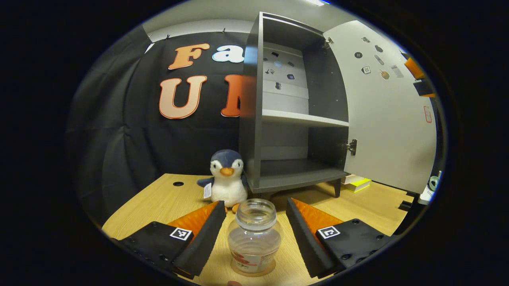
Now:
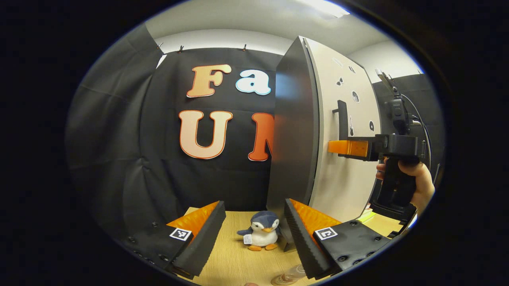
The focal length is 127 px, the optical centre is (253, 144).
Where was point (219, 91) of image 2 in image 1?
[197, 63]
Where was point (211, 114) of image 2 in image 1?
[188, 79]
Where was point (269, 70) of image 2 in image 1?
[244, 45]
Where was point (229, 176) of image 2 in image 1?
[202, 134]
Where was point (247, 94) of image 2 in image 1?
[222, 63]
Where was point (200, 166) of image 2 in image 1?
[176, 127]
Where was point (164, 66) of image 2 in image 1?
[152, 51]
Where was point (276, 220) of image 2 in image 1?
[238, 160]
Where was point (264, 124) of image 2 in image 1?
[236, 83]
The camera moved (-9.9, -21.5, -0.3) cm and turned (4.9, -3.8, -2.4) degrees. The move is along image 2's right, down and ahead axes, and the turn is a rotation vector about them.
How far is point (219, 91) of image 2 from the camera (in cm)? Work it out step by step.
In image 1: (197, 63)
Lens distortion: too large to triangulate
Depth by eye ≈ 68.9 cm
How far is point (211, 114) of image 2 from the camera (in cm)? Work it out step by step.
In image 1: (188, 79)
Lens distortion: too large to triangulate
Depth by eye ≈ 66.3 cm
